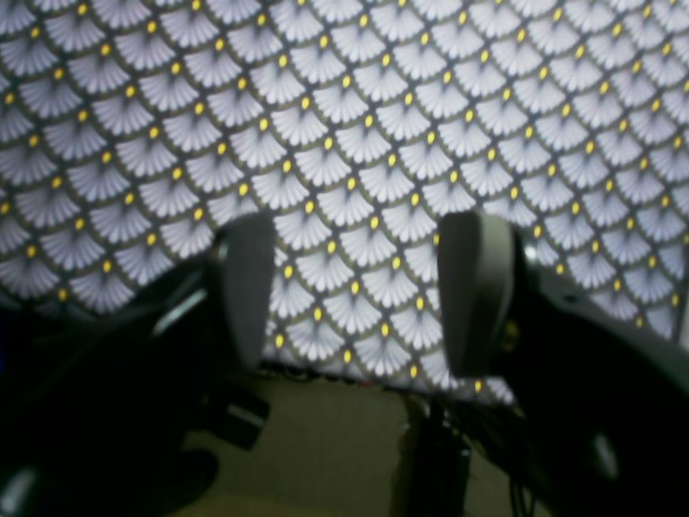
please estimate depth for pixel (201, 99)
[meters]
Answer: Around 0.23 m
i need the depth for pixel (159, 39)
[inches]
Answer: Around 9 in
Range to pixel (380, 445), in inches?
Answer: Around 39 in
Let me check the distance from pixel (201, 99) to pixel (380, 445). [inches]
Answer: Around 38 in
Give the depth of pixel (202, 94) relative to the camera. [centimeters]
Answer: Around 23 cm
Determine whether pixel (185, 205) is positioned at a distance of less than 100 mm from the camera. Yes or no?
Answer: No
